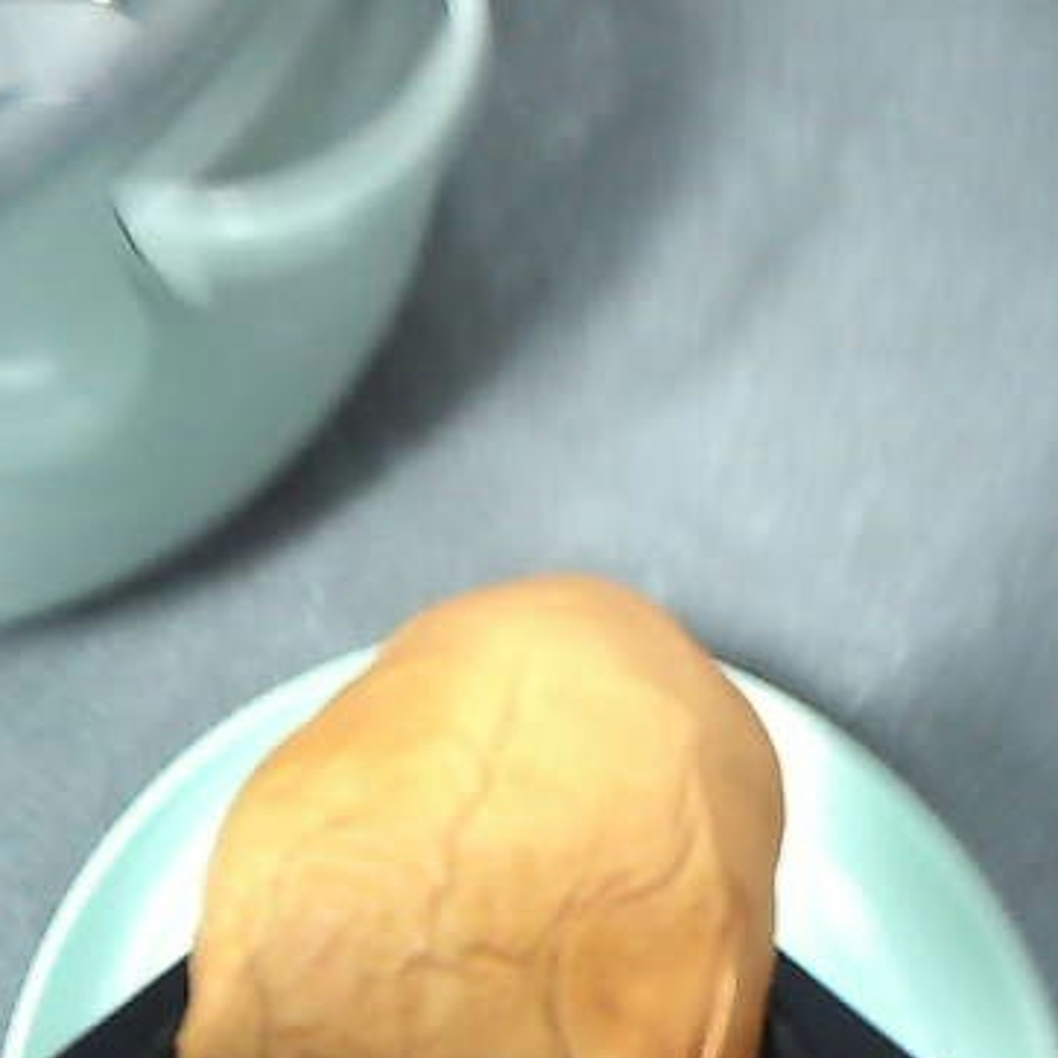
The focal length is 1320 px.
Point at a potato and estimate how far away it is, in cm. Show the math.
Position in the image: (483, 968)
Edge pixels: (190, 968), (763, 994)
Span in pixels = √((763 − 190)² + (994 − 968)²) = 574 px
Actual span ≈ 4.3 cm
Depth = focal length × actual span / span in pixels = 1320 × 4.3 / 574 = 9.9 cm
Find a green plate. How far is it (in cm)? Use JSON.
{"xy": [892, 916], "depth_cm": 26.0}
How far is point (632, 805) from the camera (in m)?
0.095
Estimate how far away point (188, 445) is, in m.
0.257
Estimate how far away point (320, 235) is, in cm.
20.2
